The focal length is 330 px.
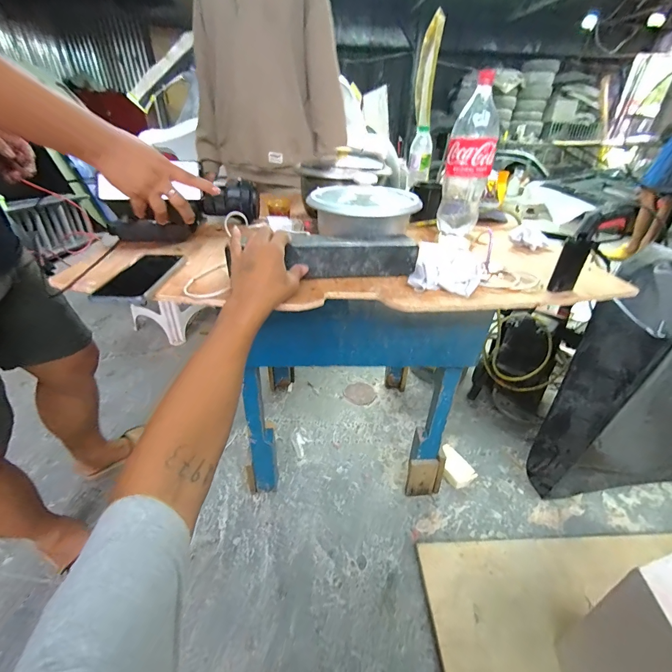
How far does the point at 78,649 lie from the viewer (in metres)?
0.197

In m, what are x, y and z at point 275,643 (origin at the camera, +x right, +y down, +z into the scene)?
(-0.135, 0.688, 0.747)

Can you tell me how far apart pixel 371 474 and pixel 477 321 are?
64.2 centimetres

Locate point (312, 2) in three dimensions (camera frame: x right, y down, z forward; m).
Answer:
(-0.068, -0.951, 0.954)

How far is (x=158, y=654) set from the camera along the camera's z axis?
228 mm

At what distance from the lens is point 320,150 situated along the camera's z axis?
3.812 ft

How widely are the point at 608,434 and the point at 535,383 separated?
1.406 ft

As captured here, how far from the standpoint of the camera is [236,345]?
0.398 m

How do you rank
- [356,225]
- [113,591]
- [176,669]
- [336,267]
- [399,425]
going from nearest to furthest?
1. [113,591]
2. [336,267]
3. [356,225]
4. [176,669]
5. [399,425]

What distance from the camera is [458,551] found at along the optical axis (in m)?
0.872

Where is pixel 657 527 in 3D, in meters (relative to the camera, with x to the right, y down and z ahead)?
(0.908, 0.541, 0.943)

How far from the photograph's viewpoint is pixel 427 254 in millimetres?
600

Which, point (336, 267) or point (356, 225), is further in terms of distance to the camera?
point (356, 225)

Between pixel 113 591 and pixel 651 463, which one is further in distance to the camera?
pixel 651 463

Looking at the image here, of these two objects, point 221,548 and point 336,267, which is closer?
point 336,267

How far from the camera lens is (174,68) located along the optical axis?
73.70 inches

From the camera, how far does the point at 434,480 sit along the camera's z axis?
3.244 feet

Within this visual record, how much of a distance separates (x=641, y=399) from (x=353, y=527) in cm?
80.0

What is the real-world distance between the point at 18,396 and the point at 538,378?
6.594ft

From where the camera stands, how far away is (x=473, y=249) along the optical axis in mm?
780

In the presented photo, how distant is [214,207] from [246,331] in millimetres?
499

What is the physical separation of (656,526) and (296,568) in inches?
39.98

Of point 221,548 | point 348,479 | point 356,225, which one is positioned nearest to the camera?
point 356,225
